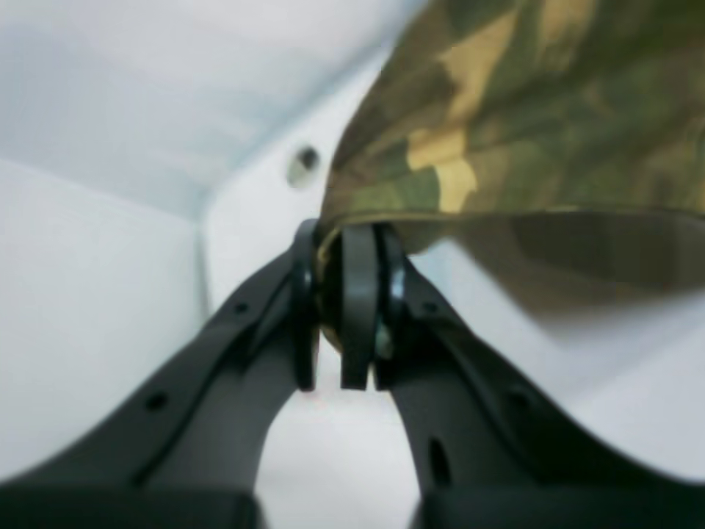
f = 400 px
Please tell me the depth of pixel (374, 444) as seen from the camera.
15.2 inches
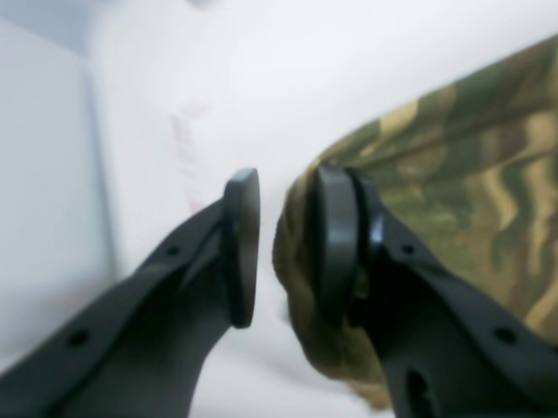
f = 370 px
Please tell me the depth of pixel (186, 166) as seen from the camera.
19.5 inches
